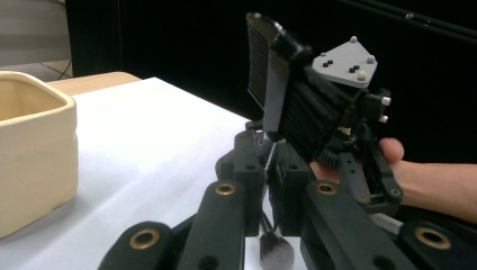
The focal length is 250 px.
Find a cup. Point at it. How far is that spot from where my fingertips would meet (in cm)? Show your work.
Where the fingertips would meet: pixel (259, 151), depth ≈ 11.4 cm
Cup: pixel (34, 152), depth ≈ 18.2 cm
Forward = object depth − fingertip depth = 18.2 − 11.4 = 6.8 cm
Right of the fingertips ≈ -16.4 cm
Down from the fingertips ≈ 0.5 cm
Distance = √(forward² + right² + down²) = √(6.8² + (-16.4)² + 0.5²) = 17.8 cm
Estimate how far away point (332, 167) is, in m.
0.200
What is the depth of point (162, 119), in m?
0.439
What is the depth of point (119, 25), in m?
1.248
